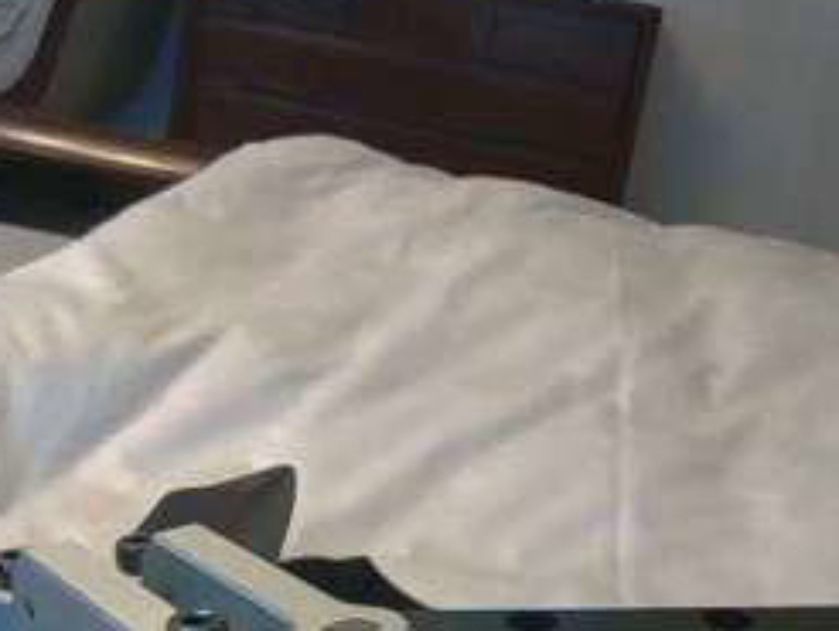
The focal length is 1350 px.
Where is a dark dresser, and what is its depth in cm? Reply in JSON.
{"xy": [445, 63], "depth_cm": 332.1}
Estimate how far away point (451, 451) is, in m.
0.84
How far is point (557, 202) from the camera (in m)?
1.72
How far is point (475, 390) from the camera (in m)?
0.96
